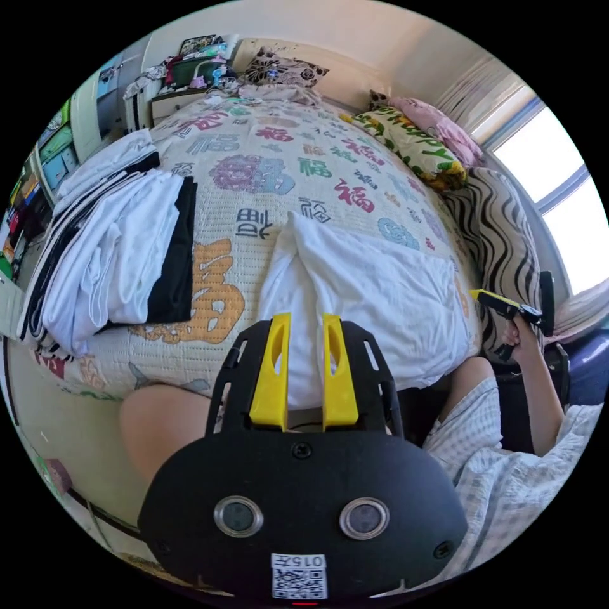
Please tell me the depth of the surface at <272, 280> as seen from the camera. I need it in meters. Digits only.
0.241
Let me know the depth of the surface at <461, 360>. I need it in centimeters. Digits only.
38.3
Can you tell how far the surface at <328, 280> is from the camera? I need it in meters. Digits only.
0.272
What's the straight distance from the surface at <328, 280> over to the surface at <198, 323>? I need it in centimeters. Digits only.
19.6
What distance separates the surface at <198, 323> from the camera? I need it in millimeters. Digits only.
200
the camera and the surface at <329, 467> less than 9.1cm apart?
yes
